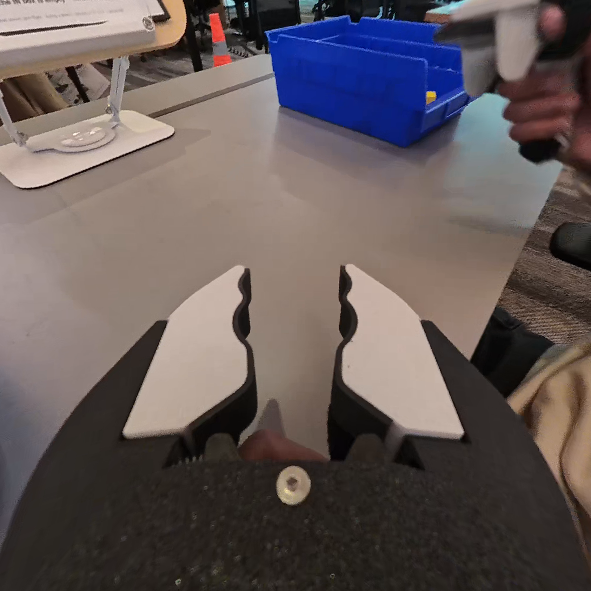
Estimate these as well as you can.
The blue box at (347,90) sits 0.397 metres from the camera.
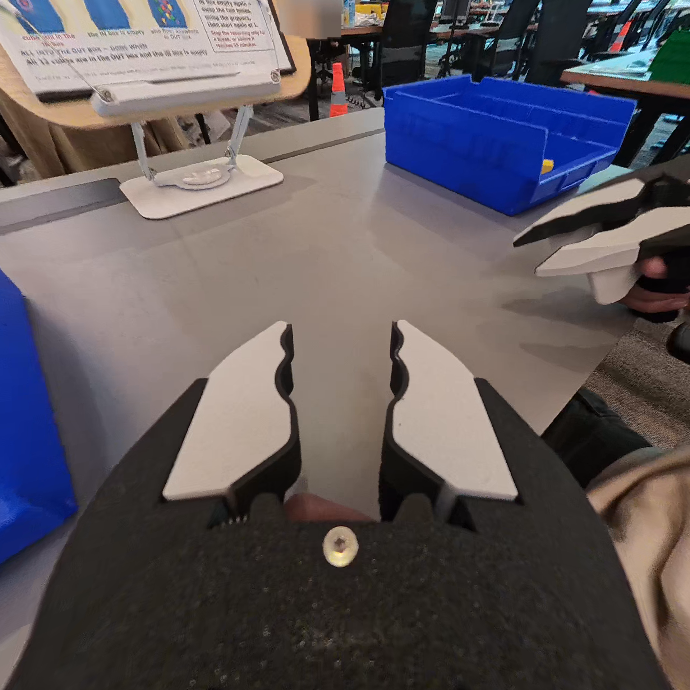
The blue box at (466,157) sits 0.401 metres from the camera.
